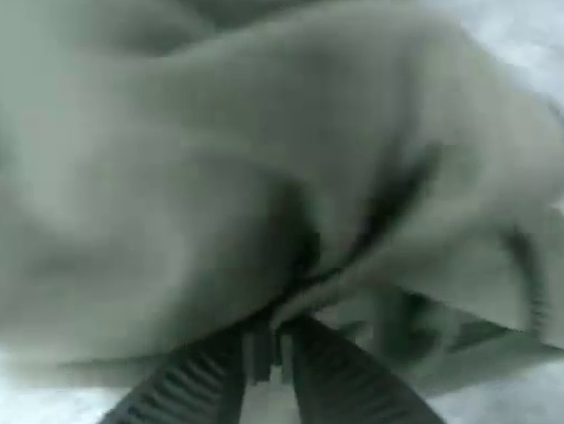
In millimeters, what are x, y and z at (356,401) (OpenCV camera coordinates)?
(16, 42, 107)

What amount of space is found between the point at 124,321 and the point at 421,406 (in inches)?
3.86

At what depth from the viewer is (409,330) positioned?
15.7 cm

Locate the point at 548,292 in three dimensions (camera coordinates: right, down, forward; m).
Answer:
(0.080, 0.024, 0.146)

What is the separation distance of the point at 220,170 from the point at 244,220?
0.054 feet

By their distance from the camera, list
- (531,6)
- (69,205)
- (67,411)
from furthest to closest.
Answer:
(67,411)
(69,205)
(531,6)

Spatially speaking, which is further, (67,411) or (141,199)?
(67,411)

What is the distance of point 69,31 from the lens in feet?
0.493

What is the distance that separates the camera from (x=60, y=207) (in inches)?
6.04

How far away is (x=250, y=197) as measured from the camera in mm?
149

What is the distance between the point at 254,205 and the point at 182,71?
0.140 feet

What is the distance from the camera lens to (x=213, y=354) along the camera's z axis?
0.127m

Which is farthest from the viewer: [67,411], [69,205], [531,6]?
[67,411]

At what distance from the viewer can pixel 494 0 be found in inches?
5.24

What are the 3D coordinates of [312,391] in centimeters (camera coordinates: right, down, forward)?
(0.7, 4.1, 11.3)

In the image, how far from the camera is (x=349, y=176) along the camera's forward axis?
147 mm

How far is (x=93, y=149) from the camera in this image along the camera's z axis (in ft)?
0.487

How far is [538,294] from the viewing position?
0.483 ft

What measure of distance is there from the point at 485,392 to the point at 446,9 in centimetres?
11.3

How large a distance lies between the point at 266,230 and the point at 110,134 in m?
0.053

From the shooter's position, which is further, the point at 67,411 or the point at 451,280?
the point at 67,411

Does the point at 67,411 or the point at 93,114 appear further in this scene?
the point at 67,411

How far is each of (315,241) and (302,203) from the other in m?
0.013
